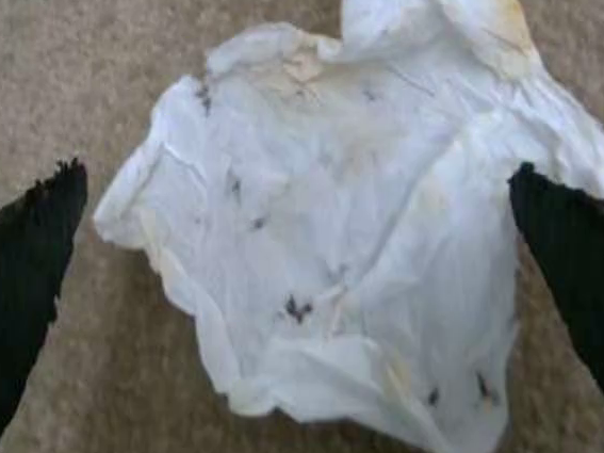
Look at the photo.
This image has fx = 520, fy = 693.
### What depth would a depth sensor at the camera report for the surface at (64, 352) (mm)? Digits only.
130

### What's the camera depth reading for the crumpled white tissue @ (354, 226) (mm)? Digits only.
125

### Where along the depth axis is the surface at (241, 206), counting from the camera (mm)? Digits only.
129

